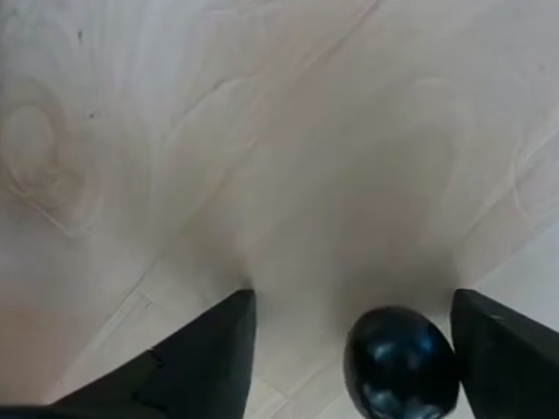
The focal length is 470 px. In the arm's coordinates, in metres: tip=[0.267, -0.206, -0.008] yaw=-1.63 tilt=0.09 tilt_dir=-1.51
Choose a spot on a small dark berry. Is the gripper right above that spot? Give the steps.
Small dark berry: pixel (403, 367)
Going straight down, the gripper lands at: (341, 310)
Gap right in the image ≈ 0.009 m
Gap up in the image ≈ -0.001 m
Image right, in the arm's axes = (cos(yaw), sin(yaw)) = (cos(-1.63), sin(-1.63)) = (-0.059, -0.998)
Image up, in the arm's axes = (-sin(yaw), cos(yaw)) = (0.998, -0.059)
Move = gap right · image right + gap up · image up = 0.009 · (-0.059, -0.998) + (-0.001) · (0.998, -0.059) = (-0.002, -0.009) m
New position = tip + move = (0.267, -0.206) + (-0.002, -0.009) = (0.265, -0.215) m
Distance to move = √((-0.002)² + (-0.009)²) = 0.009 m
Lined up (within 0.02 m)? 0.009 < 0.02, so yes
